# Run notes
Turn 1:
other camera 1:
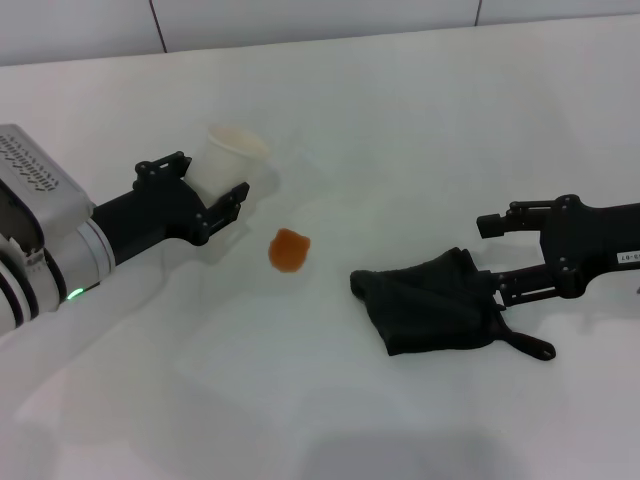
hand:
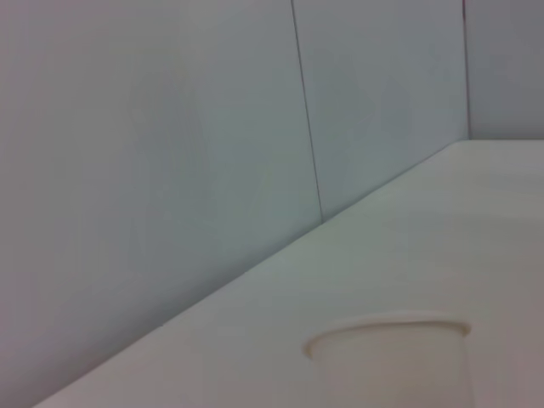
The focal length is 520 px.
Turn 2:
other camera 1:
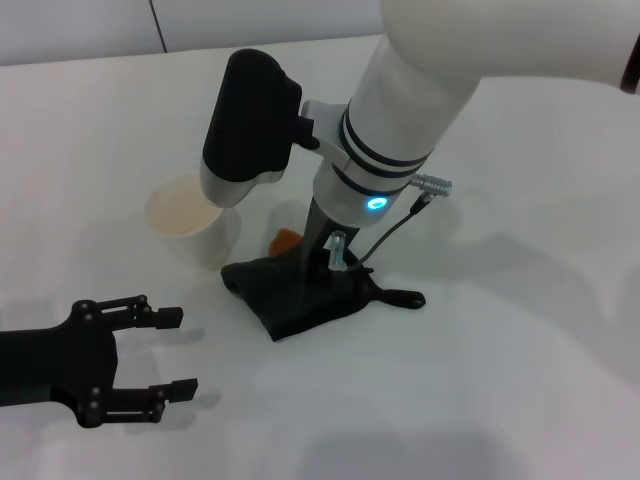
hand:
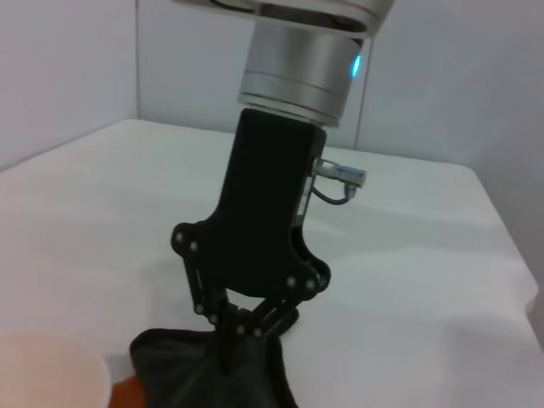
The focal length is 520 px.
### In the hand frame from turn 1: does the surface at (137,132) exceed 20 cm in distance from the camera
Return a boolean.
true

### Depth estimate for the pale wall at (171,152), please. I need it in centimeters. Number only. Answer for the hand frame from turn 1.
41.8

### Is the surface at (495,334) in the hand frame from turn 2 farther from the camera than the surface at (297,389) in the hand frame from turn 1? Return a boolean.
true

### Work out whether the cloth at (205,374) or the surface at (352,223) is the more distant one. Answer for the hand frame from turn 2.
surface at (352,223)

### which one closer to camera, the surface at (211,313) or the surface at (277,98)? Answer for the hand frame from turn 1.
surface at (211,313)

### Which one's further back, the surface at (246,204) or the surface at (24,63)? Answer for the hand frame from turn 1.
surface at (246,204)

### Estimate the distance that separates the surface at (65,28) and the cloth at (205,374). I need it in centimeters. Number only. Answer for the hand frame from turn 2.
55.4

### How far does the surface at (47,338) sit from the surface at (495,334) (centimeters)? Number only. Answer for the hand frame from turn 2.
33.0

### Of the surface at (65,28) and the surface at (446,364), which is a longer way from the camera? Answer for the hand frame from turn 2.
surface at (65,28)

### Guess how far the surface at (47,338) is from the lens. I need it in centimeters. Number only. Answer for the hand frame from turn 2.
22.9

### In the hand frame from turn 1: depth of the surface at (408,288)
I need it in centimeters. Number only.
41.0

